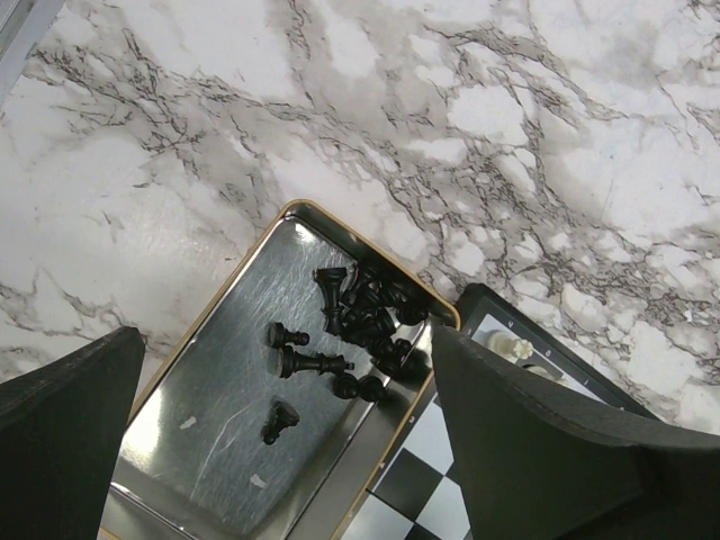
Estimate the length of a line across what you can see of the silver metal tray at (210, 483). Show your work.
Actual size ≈ 12.8 cm
Edges: (180, 345), (368, 477)
Size in pixels = sqrt((368 - 180)^2 + (477 - 345)^2) = 230 px
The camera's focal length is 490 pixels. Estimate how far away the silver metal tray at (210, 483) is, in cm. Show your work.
Distance from the camera = focal length * actual size / size in pixels = 490 * 12.8 / 230 = 27.3 cm
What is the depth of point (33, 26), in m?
0.292
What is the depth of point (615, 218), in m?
0.335
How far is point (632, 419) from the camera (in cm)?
7.9
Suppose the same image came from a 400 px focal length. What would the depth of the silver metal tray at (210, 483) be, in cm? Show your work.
Distance from the camera = focal length * actual size / size in pixels = 400 * 12.8 / 230 = 22.3 cm
